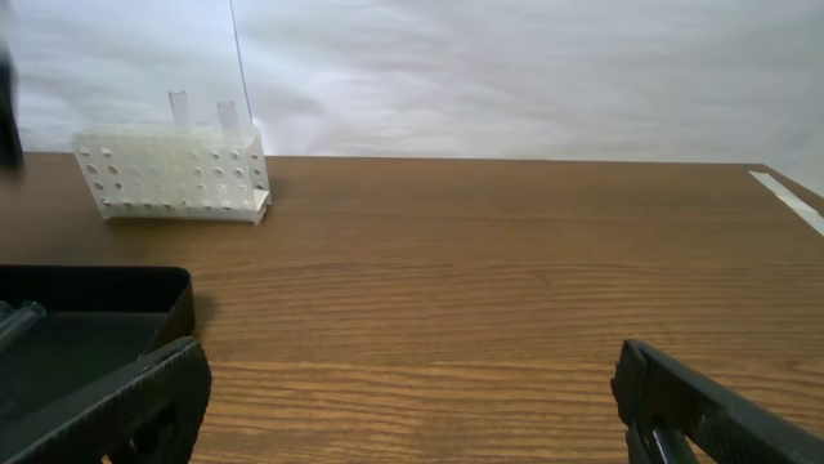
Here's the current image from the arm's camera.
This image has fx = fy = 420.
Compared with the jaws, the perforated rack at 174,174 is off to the left.
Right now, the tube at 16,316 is 378 mm from the gripper tips.
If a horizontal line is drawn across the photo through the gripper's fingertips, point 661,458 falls below it.
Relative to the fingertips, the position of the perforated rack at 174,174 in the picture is higher.
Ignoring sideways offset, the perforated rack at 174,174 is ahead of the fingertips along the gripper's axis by 316 mm.
